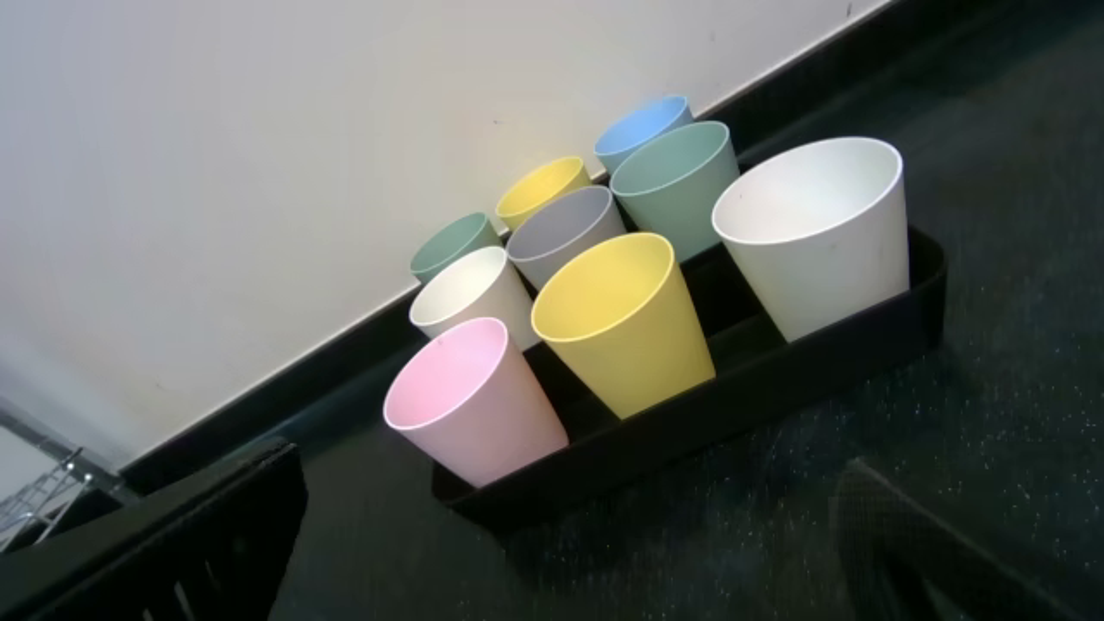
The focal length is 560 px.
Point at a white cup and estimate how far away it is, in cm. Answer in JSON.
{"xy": [815, 190], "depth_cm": 26.4}
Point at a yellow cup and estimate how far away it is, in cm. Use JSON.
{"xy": [618, 283], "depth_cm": 30.5}
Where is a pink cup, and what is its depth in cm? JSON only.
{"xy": [466, 404], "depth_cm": 26.3}
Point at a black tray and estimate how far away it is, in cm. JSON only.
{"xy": [777, 376], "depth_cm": 25.0}
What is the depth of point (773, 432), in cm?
26.4
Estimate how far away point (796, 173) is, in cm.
26.4
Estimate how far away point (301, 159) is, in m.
0.478
